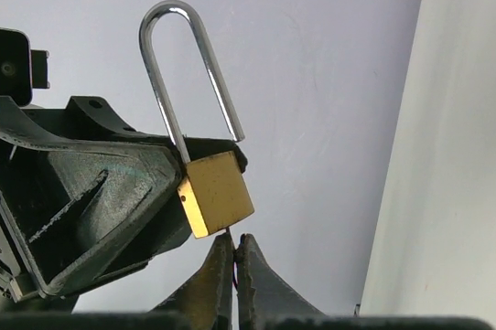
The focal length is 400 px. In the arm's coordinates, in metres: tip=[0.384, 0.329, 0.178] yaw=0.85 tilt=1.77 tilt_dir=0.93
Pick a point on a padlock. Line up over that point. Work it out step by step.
Padlock: pixel (214, 195)
Where the gripper would land: (236, 240)
Gap right in the image: about 0.007 m (measured in the arm's xy plane; from this camera angle, the point appears left of the landing spot)
Gap up in the image: about -0.016 m (measured in the arm's xy plane; from this camera angle, the point appears above the landing spot)
Image right, in the arm's axes = (cos(yaw), sin(yaw)) = (cos(0.85), sin(0.85)) = (0.660, 0.751)
Image up, in the arm's axes = (-sin(yaw), cos(yaw)) = (-0.751, 0.660)
Move = gap right * image right + gap up * image up = 0.007 * (0.660, 0.751) + (-0.016) * (-0.751, 0.660) = (0.017, -0.005) m
New position = tip + move = (0.384, 0.329) + (0.017, -0.005) = (0.401, 0.324) m
Length of the move = sqrt(0.017^2 + (-0.005)^2) = 0.018 m
Lined up already (within 0.02 m)? 0.018 < 0.02, so yes
